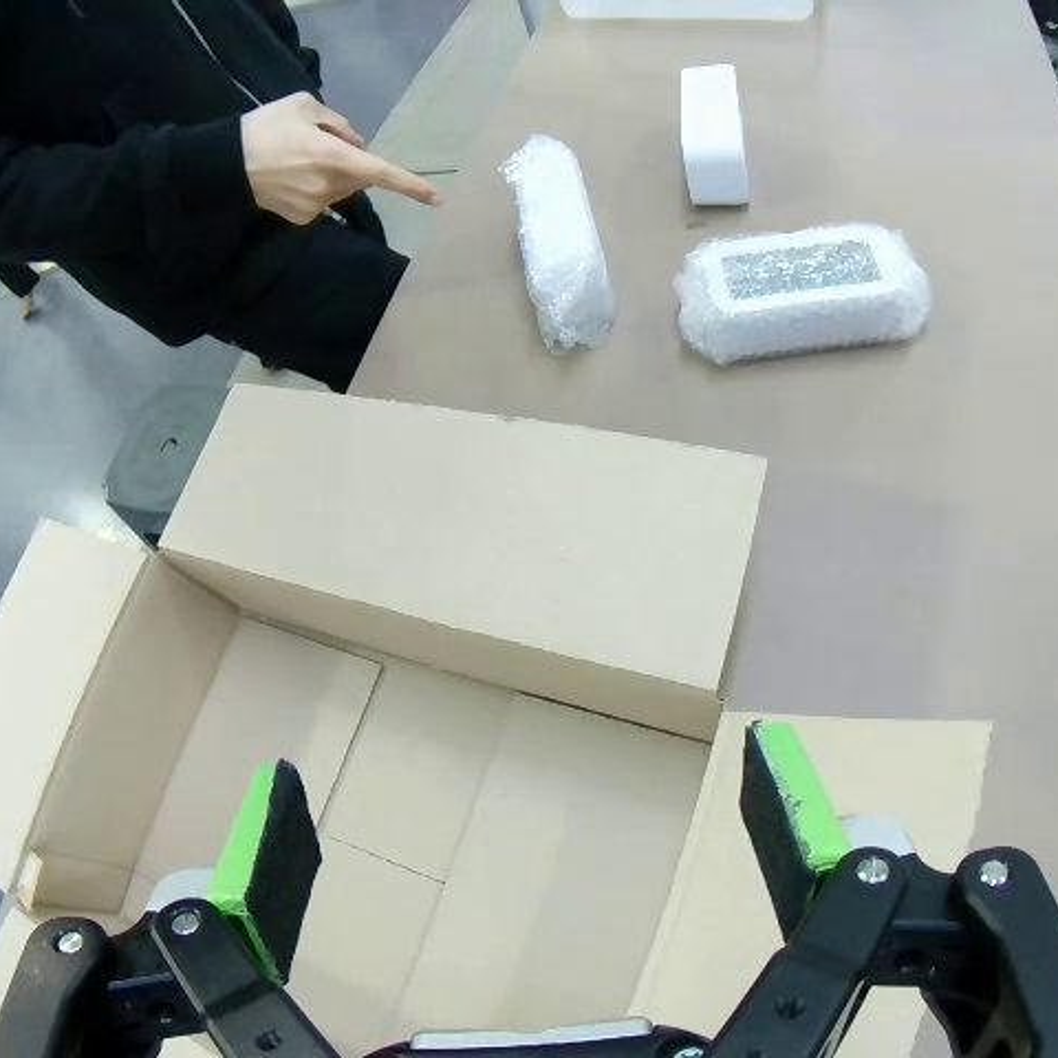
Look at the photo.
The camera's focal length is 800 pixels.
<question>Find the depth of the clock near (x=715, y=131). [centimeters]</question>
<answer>54.6 centimeters</answer>
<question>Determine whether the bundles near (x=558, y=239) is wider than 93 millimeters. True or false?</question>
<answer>false</answer>
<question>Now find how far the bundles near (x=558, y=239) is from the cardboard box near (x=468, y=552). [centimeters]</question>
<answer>25.1 centimeters</answer>
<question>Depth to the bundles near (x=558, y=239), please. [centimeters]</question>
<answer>52.4 centimeters</answer>
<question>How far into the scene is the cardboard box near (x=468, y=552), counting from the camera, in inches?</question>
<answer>15.9 inches</answer>
